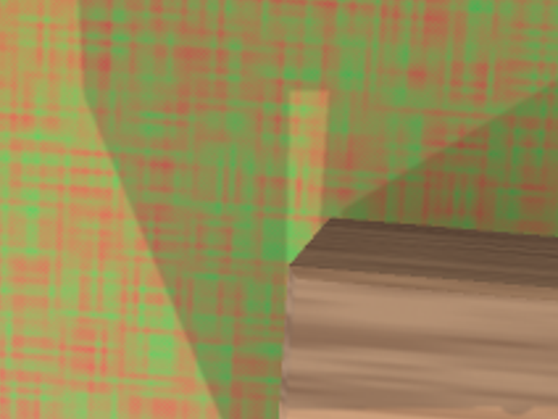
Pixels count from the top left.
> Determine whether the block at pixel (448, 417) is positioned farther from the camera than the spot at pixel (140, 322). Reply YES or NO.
NO
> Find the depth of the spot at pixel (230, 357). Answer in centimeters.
Approx. 16.4 cm
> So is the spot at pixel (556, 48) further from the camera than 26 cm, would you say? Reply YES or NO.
NO
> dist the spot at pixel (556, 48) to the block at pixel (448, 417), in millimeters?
Approx. 62 mm
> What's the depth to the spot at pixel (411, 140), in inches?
Approx. 6.1 in
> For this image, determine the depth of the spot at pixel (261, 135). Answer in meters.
Approx. 0.158 m
